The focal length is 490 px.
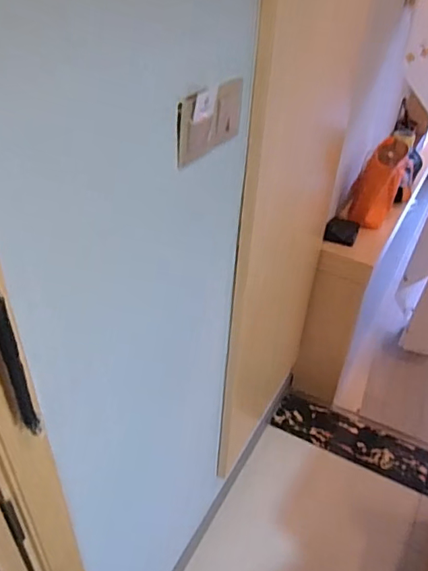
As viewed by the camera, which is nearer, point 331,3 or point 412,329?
point 331,3

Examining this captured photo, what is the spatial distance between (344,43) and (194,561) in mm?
1330

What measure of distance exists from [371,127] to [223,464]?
113.5cm

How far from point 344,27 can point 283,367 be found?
995mm

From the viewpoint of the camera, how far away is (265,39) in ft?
2.42

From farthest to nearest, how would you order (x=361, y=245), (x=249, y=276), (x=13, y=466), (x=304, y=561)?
(x=361, y=245) > (x=304, y=561) > (x=249, y=276) > (x=13, y=466)

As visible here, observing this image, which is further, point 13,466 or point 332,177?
point 332,177

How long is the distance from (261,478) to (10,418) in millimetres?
1118

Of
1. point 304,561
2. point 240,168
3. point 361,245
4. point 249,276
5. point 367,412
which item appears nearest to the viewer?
point 240,168

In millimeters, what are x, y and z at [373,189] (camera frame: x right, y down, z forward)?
(479, -290, 1472)

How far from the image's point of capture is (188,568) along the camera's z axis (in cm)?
129.1

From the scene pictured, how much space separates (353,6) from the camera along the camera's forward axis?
102.1 centimetres

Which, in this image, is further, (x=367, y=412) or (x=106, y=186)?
(x=367, y=412)

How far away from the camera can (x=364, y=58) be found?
4.755 ft

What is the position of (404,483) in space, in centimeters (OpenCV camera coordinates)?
(60.1, 62.4, 151.6)

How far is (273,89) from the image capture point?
2.566 ft

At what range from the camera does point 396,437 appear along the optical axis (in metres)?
1.62

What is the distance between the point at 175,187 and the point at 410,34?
3.609 ft

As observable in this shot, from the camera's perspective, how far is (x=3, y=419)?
1.643 ft

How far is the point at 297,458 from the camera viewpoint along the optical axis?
1.50m

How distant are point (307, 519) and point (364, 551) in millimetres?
169

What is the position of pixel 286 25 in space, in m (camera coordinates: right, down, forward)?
(0.110, -0.391, 0.747)

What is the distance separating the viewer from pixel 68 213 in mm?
784
